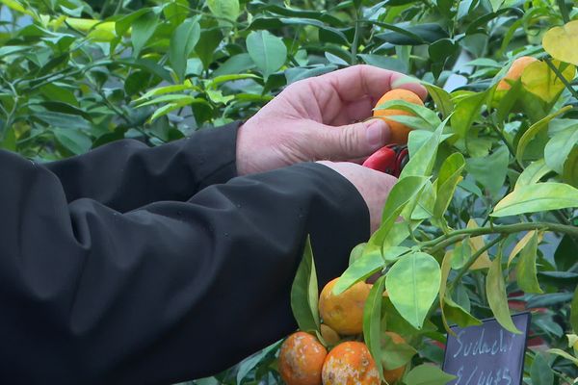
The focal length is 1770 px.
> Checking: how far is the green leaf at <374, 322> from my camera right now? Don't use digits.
One hundred fifteen centimetres
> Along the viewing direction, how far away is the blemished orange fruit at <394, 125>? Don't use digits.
One hundred thirty-six centimetres
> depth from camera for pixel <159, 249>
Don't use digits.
One hundred twenty-four centimetres
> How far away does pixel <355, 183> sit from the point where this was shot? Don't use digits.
One hundred thirty-two centimetres
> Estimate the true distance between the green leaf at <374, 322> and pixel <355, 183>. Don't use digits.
Nineteen centimetres
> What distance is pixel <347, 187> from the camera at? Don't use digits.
One hundred thirty centimetres
